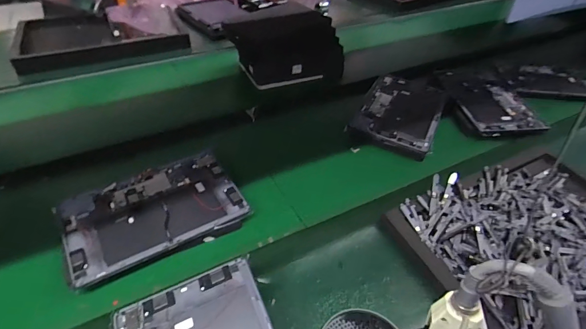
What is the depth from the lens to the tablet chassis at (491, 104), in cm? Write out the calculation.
Edge pixels: (434, 73), (549, 128)
Actual size across the line of sight ≈ 29.9 cm
Apparent size = √((549 − 434)² + (128 − 73)²) = 127 px
Focal length ≈ 350 px
Distance from the camera = focal length × actual size / apparent size = 350 × 29.9 / 127 = 82.4 cm
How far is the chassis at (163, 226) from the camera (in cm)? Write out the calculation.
Edge pixels: (63, 252), (234, 183)
Actual size across the line of sight ≈ 29.3 cm
Apparent size = √((234 − 63)² + (252 − 183)²) = 184 px
Distance from the camera = focal length × actual size / apparent size = 350 × 29.3 / 184 = 55.7 cm
